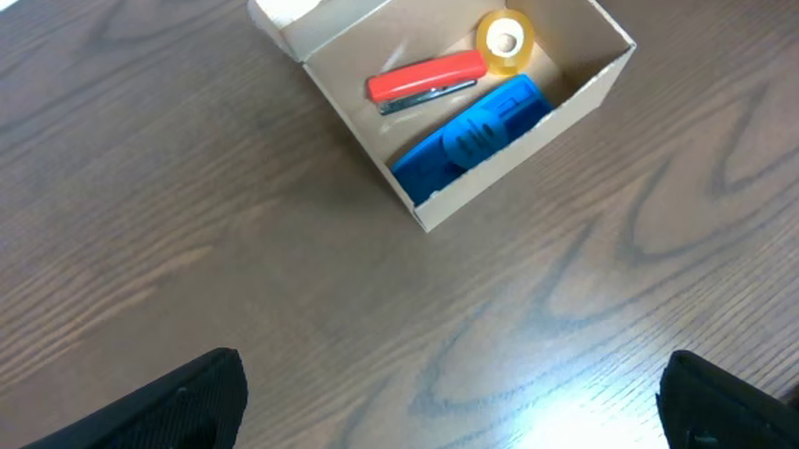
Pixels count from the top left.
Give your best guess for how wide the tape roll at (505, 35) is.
0.050 m wide.

